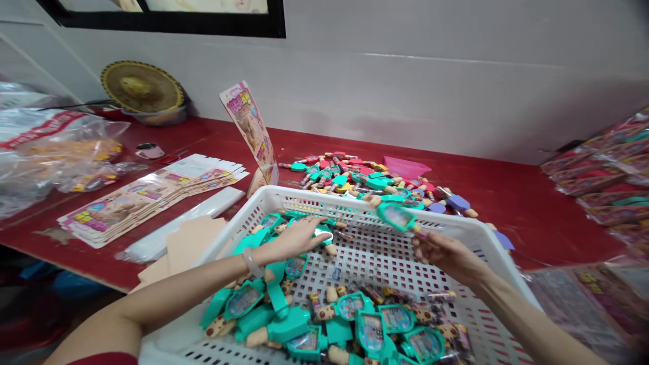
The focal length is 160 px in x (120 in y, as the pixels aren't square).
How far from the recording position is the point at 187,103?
1.127 metres

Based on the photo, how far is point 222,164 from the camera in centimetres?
77.8

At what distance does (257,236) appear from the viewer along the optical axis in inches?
16.34

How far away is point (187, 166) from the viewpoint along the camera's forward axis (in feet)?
2.500

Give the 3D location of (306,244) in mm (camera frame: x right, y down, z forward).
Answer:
(-26, 158, 311)

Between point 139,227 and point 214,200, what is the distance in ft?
0.826

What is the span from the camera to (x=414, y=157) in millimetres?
985

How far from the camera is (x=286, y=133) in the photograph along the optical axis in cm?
112.3

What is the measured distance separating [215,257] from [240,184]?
0.449 m

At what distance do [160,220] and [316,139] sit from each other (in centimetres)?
96.8

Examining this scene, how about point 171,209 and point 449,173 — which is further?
point 449,173

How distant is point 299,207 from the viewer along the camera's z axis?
0.525 metres

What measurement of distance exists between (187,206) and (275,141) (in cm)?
67.4

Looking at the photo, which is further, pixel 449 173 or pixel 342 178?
pixel 449 173

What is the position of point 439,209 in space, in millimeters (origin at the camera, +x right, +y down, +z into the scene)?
(476, 141, 637)

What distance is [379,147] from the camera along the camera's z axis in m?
1.055

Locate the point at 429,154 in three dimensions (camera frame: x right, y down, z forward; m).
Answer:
(0.715, -0.243, 1.039)

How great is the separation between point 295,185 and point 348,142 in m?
0.628

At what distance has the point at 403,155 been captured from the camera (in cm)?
100.0

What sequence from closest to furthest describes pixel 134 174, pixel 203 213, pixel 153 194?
pixel 203 213, pixel 153 194, pixel 134 174

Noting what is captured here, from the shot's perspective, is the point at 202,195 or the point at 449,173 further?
the point at 449,173

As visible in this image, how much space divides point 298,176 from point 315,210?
0.312 metres

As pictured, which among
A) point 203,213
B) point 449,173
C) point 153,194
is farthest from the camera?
point 449,173
